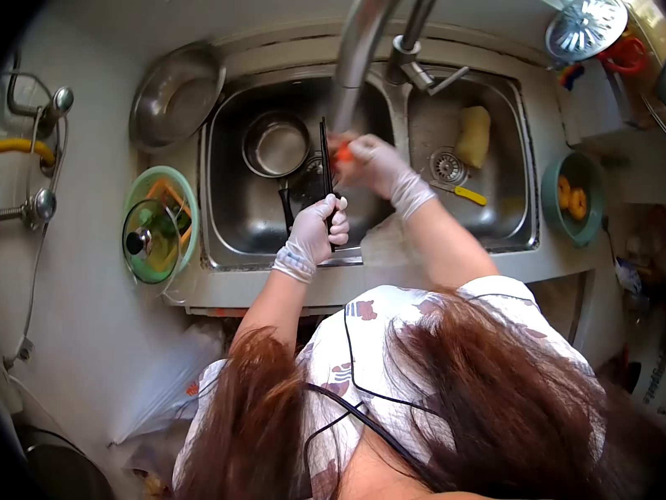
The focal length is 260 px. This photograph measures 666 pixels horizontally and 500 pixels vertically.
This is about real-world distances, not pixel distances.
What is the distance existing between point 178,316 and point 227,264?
22.6cm

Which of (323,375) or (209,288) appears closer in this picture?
(323,375)

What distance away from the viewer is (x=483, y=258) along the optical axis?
0.31 meters

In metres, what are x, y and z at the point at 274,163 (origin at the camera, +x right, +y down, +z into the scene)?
(-0.161, -0.233, 0.654)

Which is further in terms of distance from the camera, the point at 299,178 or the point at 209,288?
the point at 299,178

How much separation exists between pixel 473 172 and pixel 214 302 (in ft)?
2.41

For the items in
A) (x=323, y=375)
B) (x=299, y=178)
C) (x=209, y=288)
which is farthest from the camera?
(x=299, y=178)

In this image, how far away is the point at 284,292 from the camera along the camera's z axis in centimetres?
36.7

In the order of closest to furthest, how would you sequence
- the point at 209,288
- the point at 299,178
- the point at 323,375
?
the point at 323,375 < the point at 209,288 < the point at 299,178

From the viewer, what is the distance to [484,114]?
20.80 inches

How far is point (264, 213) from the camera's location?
0.64 meters

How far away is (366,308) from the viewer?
320 millimetres

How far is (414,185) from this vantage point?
366 millimetres

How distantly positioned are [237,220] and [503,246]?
2.128 feet

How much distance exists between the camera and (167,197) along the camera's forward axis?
441 millimetres

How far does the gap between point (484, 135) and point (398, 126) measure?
0.28m

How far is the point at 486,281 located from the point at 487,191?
0.41 meters

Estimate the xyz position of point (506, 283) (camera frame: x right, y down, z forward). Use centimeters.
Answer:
(23.3, 4.6, 28.6)

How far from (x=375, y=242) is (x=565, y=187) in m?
0.47

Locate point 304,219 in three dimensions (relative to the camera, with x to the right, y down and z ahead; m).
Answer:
(-0.042, -0.045, 0.381)

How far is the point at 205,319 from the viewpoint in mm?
596

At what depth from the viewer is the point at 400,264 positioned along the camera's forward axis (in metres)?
0.48
